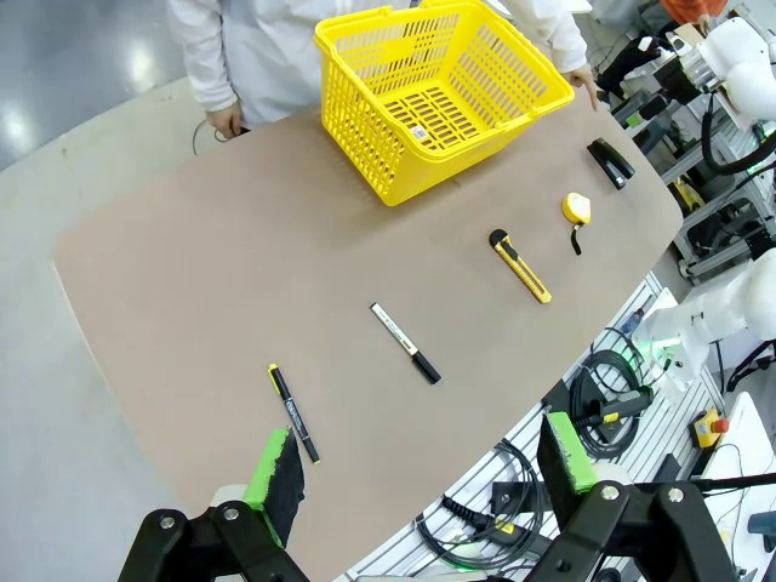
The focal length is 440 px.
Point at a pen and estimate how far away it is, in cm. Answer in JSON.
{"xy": [418, 358], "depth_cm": 58.8}
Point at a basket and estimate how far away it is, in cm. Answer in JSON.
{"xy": [432, 85], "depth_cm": 76.8}
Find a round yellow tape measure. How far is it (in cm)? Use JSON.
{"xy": [575, 205], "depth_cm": 75.7}
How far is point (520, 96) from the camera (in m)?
0.678
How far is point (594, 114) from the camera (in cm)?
92.7
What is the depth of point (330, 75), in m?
0.536
